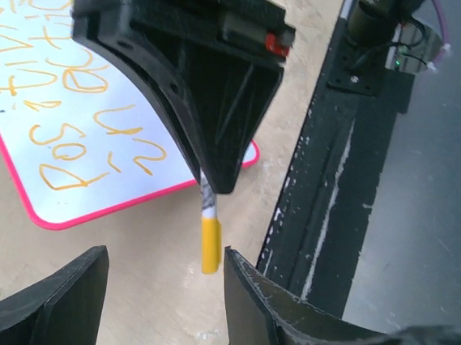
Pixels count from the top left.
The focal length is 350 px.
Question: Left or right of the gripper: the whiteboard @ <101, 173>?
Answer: left

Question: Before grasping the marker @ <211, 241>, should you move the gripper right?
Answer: yes

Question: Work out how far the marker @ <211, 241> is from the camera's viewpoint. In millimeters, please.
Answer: 230 mm

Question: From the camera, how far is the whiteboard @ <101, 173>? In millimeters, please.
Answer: 354 mm

